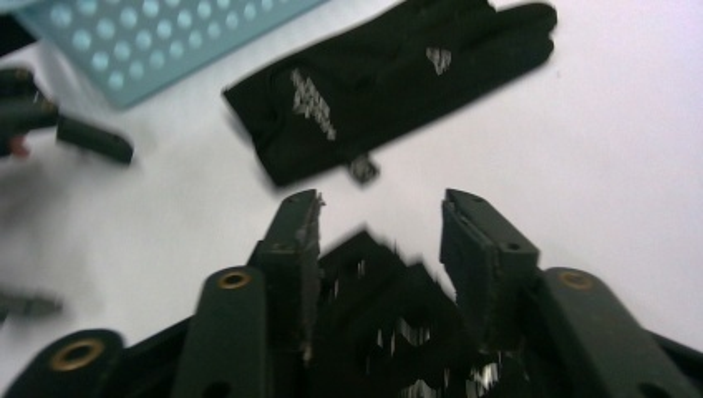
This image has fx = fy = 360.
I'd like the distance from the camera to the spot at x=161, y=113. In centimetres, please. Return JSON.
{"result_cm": 25.0}
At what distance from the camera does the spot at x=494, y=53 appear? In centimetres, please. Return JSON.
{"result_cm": 21.6}
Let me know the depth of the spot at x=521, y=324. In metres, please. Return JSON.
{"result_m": 0.072}
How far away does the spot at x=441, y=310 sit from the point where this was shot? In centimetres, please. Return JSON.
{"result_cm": 14.8}
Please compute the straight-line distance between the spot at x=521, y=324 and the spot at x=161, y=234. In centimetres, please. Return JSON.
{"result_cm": 18.7}
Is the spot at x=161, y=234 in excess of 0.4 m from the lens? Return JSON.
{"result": false}
